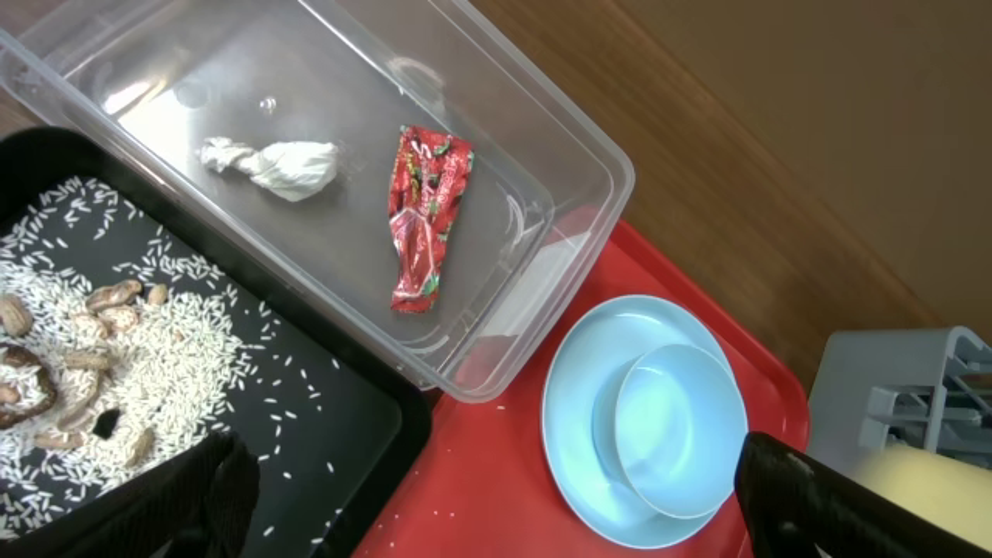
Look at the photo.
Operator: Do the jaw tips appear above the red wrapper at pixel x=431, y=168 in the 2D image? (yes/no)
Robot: No.
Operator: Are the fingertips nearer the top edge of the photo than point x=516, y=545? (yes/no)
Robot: Yes.
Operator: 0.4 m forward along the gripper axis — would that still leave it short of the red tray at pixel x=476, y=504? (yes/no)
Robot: No
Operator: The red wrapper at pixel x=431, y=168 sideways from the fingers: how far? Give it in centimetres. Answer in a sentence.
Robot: To line the gripper up with the red wrapper at pixel x=431, y=168, it needs to move 4.7 cm left.
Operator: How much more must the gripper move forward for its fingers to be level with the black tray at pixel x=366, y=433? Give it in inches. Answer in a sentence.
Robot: The axial distance from the jaws to the black tray at pixel x=366, y=433 is 6.8 in.
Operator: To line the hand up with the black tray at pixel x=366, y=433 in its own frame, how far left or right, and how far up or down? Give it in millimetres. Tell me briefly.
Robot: Move the gripper 82 mm left and 155 mm down.
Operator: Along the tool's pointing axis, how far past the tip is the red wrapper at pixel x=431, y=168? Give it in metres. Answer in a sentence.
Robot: Counting only the direction the gripper points, the red wrapper at pixel x=431, y=168 is ahead of the jaw tips by 0.288 m.
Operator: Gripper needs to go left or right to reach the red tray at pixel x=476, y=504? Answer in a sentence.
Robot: Aligning the TCP with the red tray at pixel x=476, y=504 requires a shift to the left.
